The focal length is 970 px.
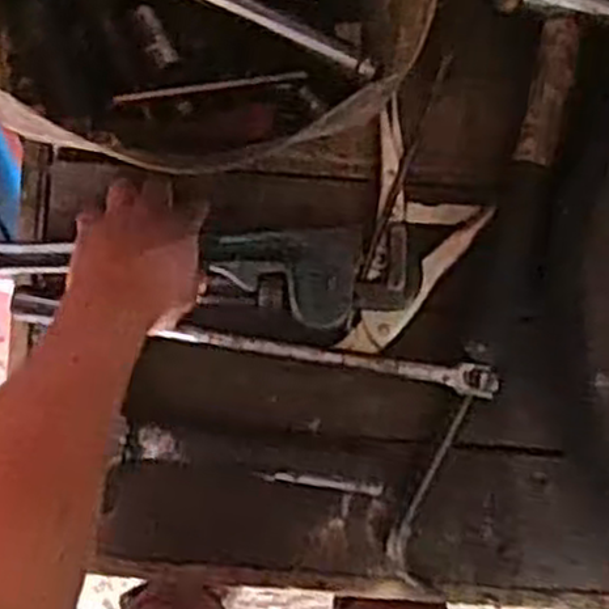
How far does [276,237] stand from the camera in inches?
28.28

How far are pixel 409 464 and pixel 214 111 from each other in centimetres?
29.6

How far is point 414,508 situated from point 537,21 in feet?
1.241

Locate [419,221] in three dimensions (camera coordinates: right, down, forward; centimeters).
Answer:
(8.5, -6.4, 74.4)

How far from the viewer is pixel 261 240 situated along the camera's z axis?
28.27 inches

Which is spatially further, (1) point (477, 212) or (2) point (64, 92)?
(1) point (477, 212)

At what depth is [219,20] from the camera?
682 millimetres

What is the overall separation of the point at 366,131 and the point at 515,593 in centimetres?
35.8

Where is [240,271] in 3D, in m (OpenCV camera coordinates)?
(-0.047, -0.025, 0.717)

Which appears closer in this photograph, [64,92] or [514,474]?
[64,92]

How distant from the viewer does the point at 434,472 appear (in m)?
0.743

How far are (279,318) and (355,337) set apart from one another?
6.7cm

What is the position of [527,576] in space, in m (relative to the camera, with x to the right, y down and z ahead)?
(0.160, 0.195, 0.780)

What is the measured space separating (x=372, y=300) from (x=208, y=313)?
0.123 metres

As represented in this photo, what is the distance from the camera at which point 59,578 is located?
1.420 ft

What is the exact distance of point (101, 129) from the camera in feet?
2.181

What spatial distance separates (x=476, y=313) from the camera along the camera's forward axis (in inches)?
29.36

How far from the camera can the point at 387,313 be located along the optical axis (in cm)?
74.8

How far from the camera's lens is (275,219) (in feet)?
2.384

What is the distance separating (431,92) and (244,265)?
19.4cm
